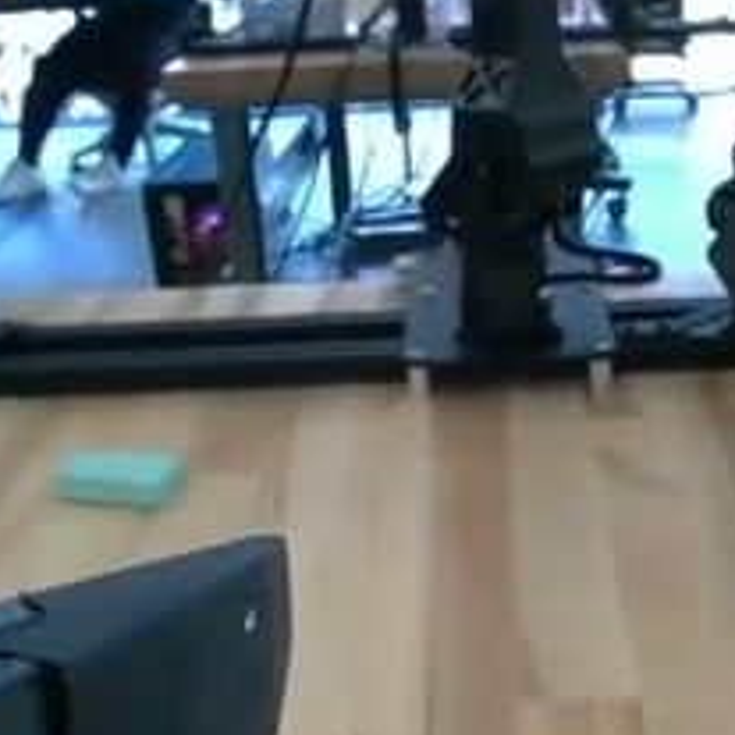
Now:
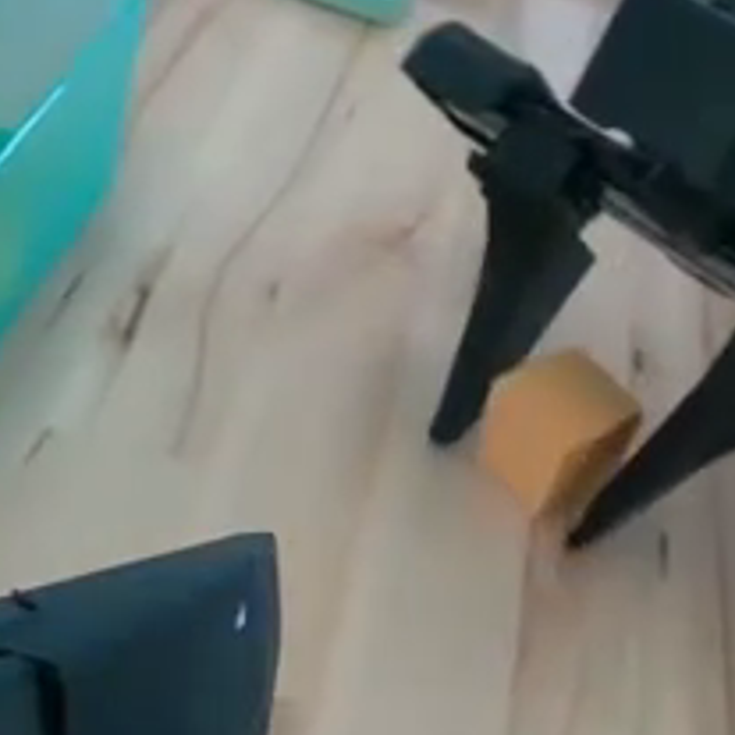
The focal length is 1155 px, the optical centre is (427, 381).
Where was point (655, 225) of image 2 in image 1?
hidden
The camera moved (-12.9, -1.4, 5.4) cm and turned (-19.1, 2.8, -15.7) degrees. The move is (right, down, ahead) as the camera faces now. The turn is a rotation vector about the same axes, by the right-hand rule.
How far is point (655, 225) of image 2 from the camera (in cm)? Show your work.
In image 1: hidden, so can't triangulate
Depth ≈ 30.4 cm
